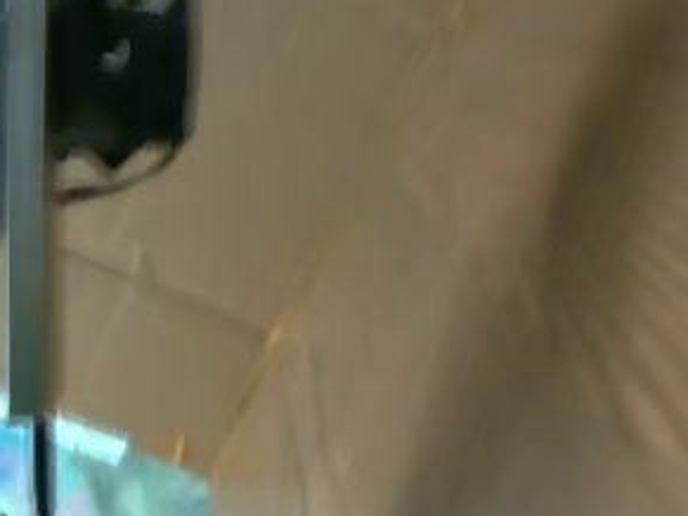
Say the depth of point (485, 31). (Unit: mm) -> 678 mm, roughly.
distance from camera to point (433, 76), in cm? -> Close to 77.4 cm.
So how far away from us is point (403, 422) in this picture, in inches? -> Its depth is about 18.8 in.
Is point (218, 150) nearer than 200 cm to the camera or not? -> Yes
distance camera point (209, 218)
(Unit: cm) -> Maybe 86.7 cm.
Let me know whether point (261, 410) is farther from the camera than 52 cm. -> Yes
